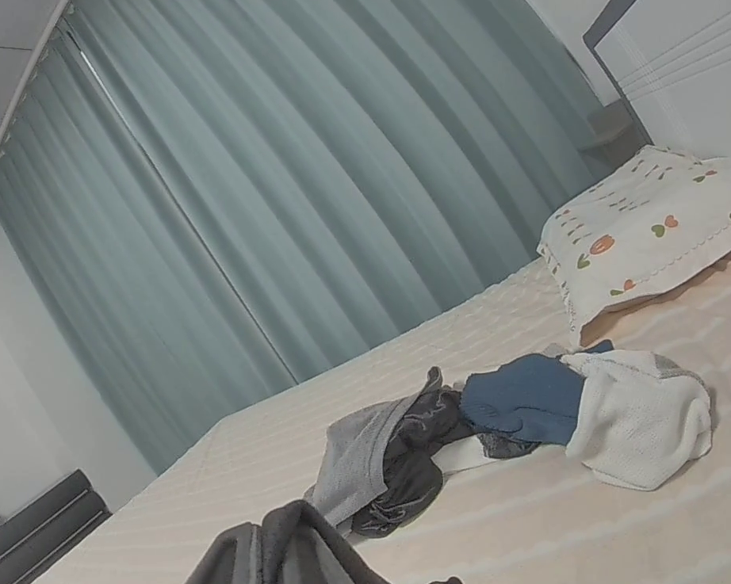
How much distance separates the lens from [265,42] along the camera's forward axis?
153.9 cm

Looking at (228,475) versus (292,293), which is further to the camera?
(292,293)

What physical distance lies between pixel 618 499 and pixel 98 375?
9.907 feet

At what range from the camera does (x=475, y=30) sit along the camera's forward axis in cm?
135.9

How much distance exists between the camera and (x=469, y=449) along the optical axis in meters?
0.543

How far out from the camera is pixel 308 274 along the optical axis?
179.4 cm

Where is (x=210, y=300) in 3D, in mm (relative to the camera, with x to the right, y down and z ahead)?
(-779, 41, 1978)

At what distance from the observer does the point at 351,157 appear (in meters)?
1.603

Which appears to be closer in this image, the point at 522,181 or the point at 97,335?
the point at 522,181

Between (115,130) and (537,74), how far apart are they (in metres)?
1.992

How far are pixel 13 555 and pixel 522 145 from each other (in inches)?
128.25

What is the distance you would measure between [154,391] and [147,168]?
1.389 metres

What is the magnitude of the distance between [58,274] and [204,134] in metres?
1.615

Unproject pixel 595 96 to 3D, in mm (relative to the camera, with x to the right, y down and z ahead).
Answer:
(825, -668, 1329)

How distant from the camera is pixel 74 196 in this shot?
6.758 feet

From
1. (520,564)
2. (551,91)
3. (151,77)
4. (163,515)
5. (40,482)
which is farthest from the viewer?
(40,482)

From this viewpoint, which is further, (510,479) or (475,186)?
(475,186)

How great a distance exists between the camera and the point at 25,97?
1963mm

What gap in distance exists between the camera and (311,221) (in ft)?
5.649

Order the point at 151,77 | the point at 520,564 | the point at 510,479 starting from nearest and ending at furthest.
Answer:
1. the point at 520,564
2. the point at 510,479
3. the point at 151,77

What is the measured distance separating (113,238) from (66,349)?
1.110 meters

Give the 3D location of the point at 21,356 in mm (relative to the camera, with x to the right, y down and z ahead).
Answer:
(-2319, 434, 2132)

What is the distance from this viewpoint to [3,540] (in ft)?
4.961
